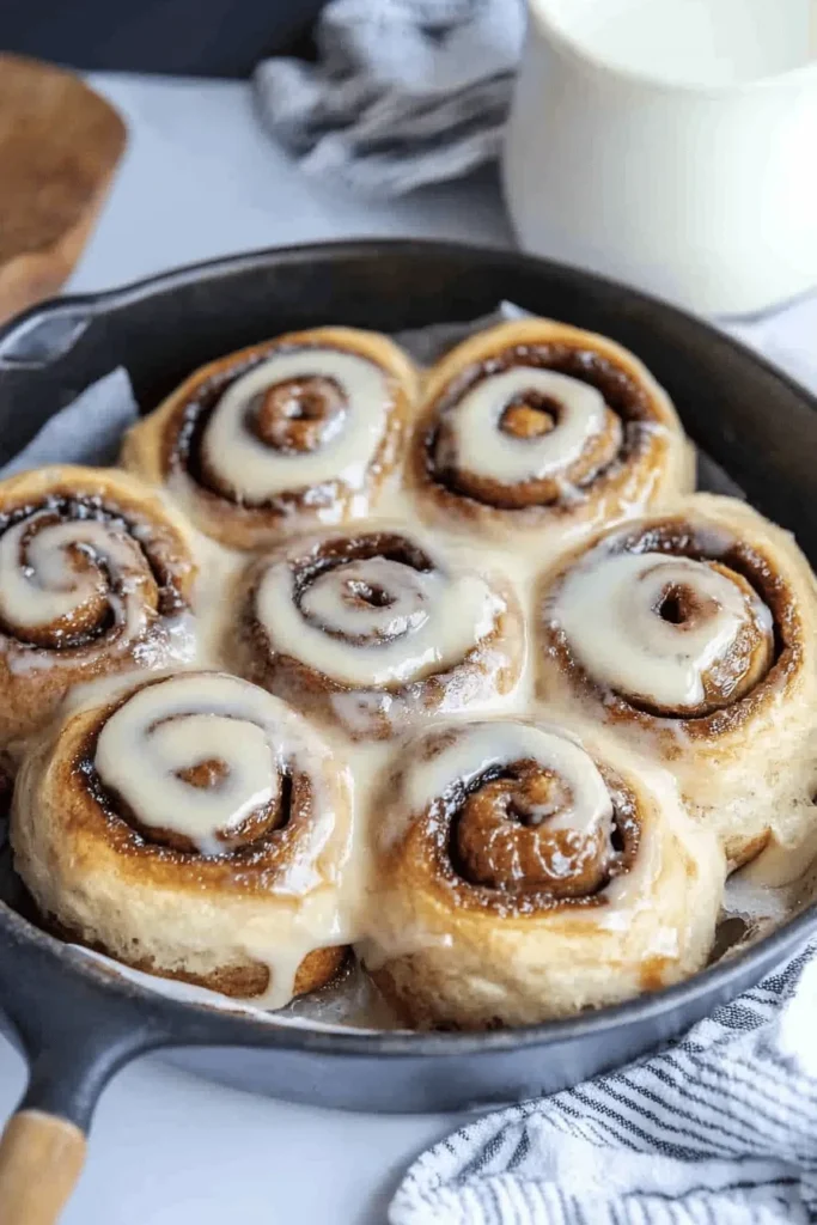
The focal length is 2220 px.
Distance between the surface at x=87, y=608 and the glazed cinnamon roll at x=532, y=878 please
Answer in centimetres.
14.5 cm
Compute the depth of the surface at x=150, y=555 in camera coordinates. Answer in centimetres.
61.9 cm
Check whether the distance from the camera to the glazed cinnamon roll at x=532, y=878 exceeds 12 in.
yes
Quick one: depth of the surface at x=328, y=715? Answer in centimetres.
57.8 cm
